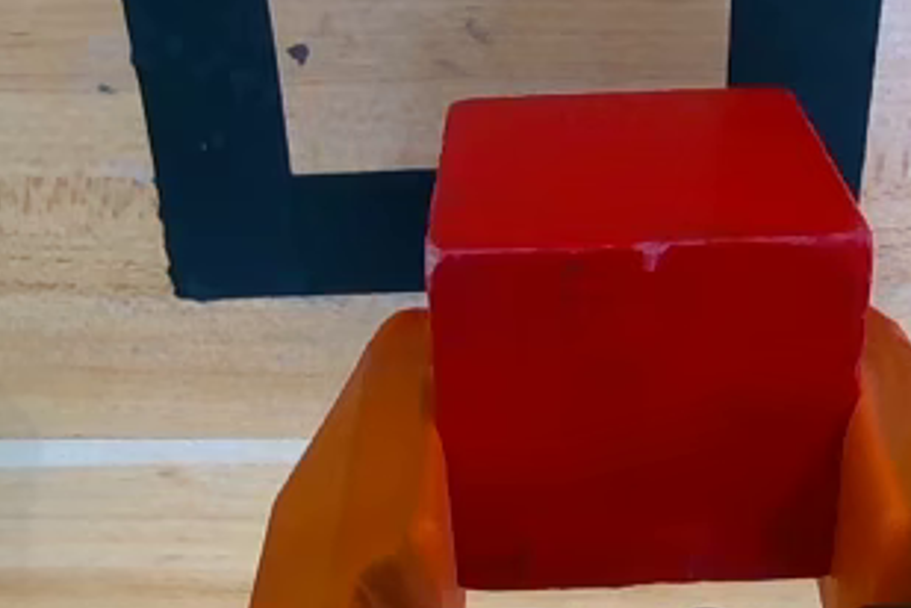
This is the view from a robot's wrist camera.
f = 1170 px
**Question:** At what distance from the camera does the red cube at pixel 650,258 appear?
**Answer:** 10.6 centimetres.

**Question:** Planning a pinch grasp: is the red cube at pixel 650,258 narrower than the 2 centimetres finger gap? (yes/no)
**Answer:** No.

